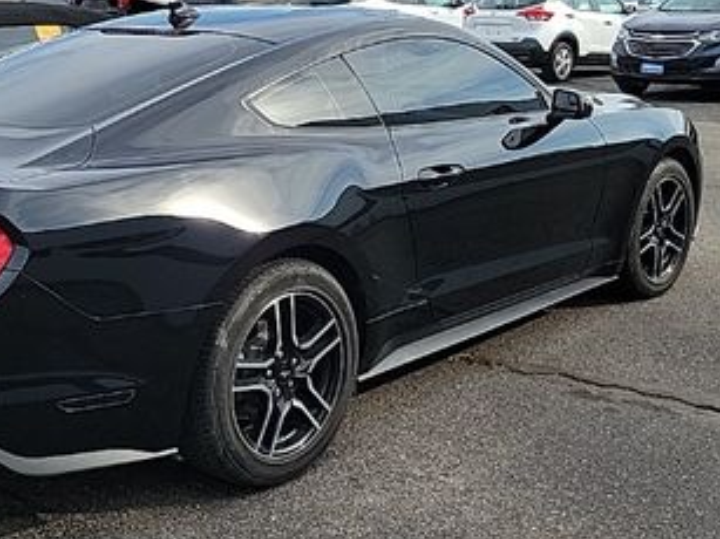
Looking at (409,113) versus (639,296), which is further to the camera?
(639,296)

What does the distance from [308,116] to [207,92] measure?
1.24 ft

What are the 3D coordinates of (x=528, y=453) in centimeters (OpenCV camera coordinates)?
(57, 62, 409)

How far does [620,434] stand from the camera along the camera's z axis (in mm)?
4256

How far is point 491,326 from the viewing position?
4724 mm

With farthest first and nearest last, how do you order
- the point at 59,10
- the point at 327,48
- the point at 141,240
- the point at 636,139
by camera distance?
the point at 59,10, the point at 636,139, the point at 327,48, the point at 141,240

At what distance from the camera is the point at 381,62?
174 inches

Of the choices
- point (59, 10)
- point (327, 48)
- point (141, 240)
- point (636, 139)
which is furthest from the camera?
point (59, 10)

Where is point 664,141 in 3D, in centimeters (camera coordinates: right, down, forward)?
(146, -62, 582)

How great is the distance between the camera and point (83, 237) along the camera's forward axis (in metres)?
3.20

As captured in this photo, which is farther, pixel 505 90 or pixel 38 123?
pixel 505 90

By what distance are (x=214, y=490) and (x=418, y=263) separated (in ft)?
3.59

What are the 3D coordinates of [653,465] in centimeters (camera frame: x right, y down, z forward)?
(96, 64, 400)

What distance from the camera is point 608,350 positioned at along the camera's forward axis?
5.19 metres

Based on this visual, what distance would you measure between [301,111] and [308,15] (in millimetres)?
684

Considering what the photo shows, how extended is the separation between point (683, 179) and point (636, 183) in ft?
1.84

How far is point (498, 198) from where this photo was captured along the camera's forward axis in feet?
15.3

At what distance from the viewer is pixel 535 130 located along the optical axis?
4.93m

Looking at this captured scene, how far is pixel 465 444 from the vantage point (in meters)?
4.17

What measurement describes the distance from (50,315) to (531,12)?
16.6 metres

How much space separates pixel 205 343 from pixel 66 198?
0.59 meters

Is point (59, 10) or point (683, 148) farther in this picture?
point (59, 10)

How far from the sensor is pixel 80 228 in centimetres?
321
